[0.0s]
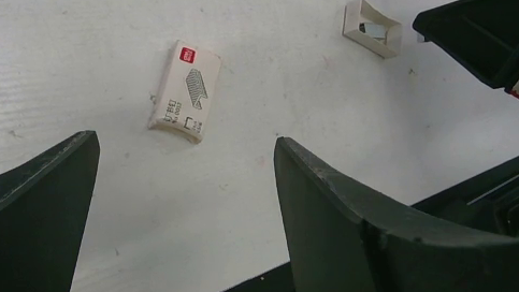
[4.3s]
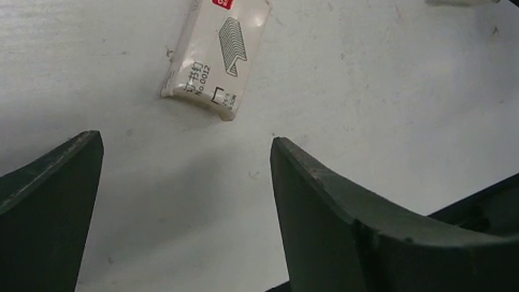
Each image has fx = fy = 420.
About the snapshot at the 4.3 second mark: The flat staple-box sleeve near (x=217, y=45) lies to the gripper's right.
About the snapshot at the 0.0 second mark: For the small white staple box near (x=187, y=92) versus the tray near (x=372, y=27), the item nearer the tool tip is the small white staple box.
